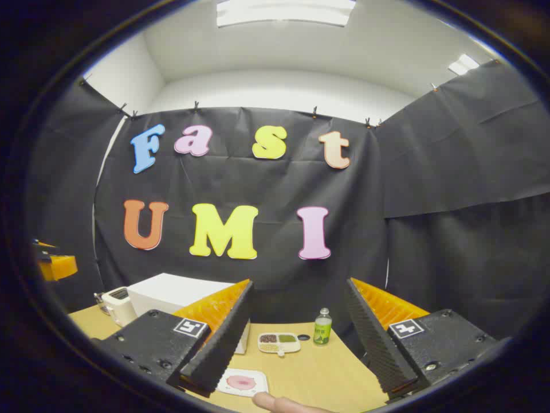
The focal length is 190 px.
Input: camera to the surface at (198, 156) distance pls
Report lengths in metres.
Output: around 0.913 m
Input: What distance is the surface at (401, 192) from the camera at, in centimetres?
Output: around 72.5 cm
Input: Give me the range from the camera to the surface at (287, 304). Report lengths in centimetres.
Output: around 76.5 cm
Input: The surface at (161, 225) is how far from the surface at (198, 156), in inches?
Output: around 18.2 in
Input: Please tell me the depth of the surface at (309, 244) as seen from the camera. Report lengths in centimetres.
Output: around 82.3 cm
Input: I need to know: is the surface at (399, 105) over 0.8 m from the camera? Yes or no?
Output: yes
